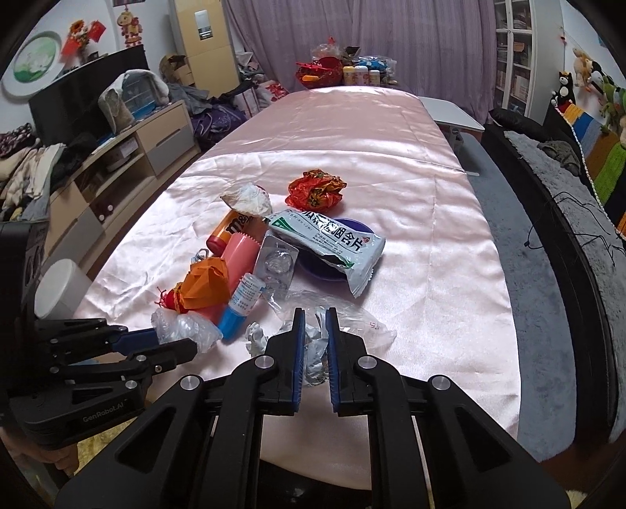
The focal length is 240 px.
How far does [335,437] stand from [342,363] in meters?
0.094

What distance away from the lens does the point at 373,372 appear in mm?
73

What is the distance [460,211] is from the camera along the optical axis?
0.830 feet

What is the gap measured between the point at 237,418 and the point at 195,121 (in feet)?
6.585

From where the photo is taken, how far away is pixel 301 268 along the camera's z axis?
0.741 feet

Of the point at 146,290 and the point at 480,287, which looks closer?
the point at 480,287

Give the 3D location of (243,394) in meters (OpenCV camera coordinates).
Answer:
(-0.021, 0.041, 0.063)

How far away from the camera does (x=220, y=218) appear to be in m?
0.301

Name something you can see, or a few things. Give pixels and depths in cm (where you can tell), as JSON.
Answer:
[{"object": "paper ball", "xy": [315, 352], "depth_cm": 10.5}, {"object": "clear plastic wrapper", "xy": [351, 317]}, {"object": "orange tube", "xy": [231, 231]}, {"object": "silver pouch", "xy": [333, 242], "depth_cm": 20.0}, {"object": "crumpled red foil wrapper", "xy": [317, 190], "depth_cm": 25.7}]

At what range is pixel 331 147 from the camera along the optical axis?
39.5 centimetres

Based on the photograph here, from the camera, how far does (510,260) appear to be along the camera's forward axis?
628mm

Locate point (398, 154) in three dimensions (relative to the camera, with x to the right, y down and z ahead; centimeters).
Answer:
(14.2, -16.9, 35.2)

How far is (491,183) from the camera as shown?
3.034ft

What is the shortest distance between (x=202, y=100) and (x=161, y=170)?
72.5 cm

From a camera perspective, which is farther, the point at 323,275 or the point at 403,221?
the point at 403,221

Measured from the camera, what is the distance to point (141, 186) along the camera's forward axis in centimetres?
123.3

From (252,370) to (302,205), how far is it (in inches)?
8.63

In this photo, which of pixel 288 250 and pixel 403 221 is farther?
pixel 403 221
